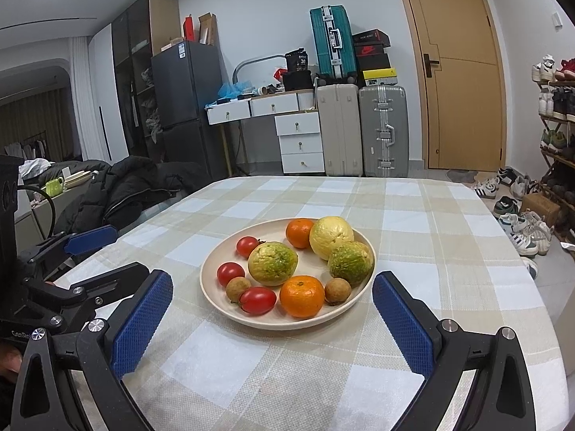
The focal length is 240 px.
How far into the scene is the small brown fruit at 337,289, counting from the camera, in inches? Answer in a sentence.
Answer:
From where the picture was taken, the small brown fruit at 337,289 is about 8.8 in away.
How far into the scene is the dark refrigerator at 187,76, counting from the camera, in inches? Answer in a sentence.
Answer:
From where the picture was taken, the dark refrigerator at 187,76 is about 97.7 in away.
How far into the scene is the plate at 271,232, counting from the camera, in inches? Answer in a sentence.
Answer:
From where the picture was taken, the plate at 271,232 is about 14.8 in away.
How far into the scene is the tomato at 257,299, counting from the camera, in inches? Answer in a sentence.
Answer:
From where the picture was taken, the tomato at 257,299 is about 8.8 in away.
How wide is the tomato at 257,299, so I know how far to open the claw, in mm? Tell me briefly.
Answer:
Edge to edge, the tomato at 257,299 spans 36 mm.
